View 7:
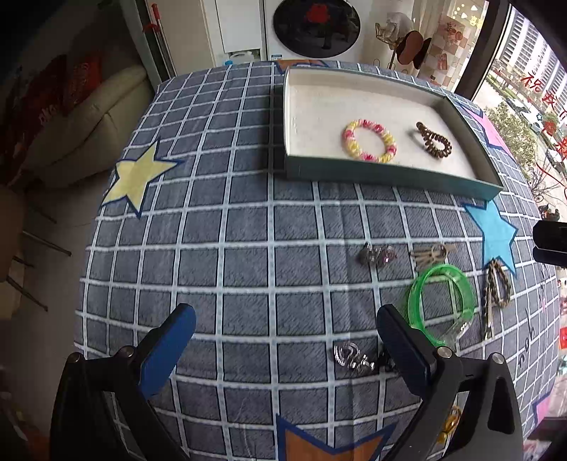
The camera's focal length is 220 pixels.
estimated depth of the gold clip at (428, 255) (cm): 17.6
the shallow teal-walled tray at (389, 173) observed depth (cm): 18.7
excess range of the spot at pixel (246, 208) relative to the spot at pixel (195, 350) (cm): 4.8
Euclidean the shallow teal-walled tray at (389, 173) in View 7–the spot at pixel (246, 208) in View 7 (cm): 14.2
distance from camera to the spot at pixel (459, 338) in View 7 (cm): 14.5
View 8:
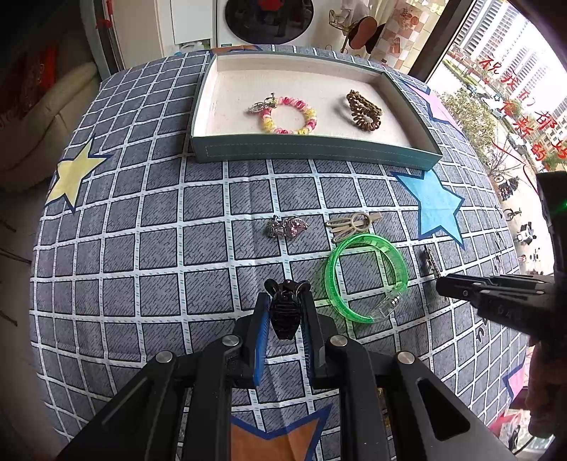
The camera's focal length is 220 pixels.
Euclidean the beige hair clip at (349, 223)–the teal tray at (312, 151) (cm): 8.0
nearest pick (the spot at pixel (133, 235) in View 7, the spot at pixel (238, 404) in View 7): spot at pixel (238, 404) in View 7
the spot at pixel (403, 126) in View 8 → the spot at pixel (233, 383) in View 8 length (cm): 36.1
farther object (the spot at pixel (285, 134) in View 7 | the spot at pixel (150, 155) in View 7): spot at pixel (150, 155) in View 7
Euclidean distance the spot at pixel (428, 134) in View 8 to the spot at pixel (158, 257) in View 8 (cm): 35.1
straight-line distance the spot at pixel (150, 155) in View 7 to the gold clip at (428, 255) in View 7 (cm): 34.8
